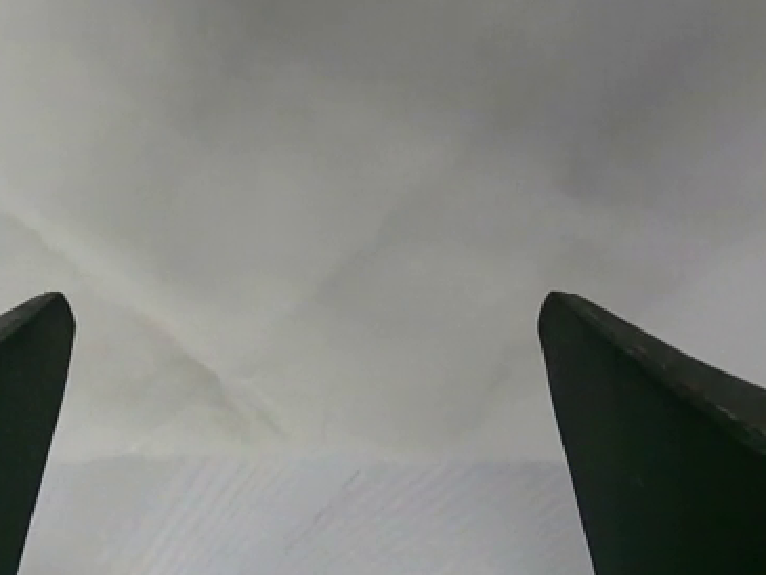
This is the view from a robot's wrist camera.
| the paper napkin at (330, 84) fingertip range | 5.4 cm |
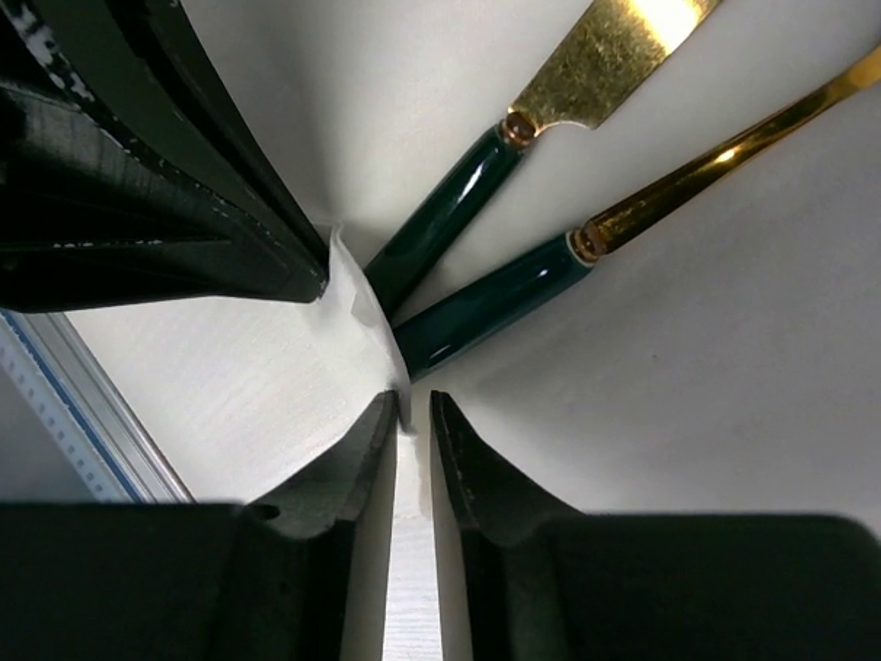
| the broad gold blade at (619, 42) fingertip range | 9.4 cm |
